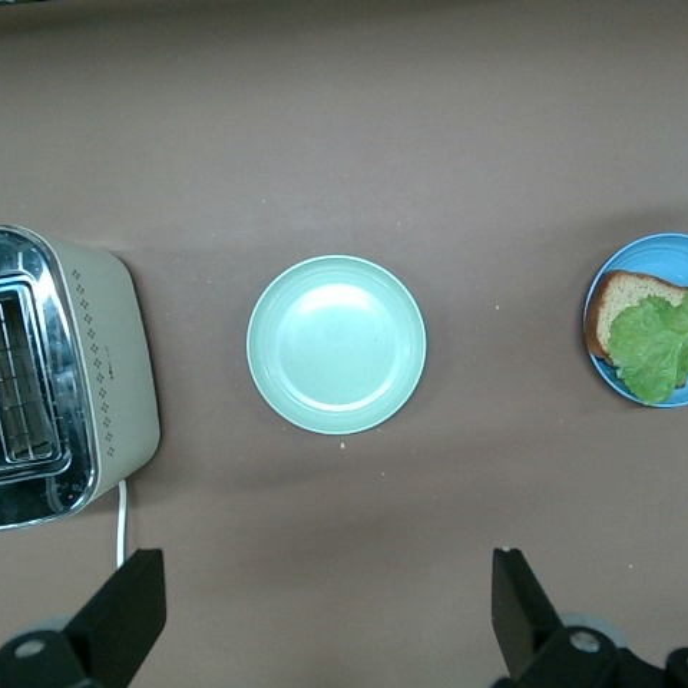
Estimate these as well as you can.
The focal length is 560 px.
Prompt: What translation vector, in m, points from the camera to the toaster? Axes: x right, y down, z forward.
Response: -0.260, -0.029, 0.445

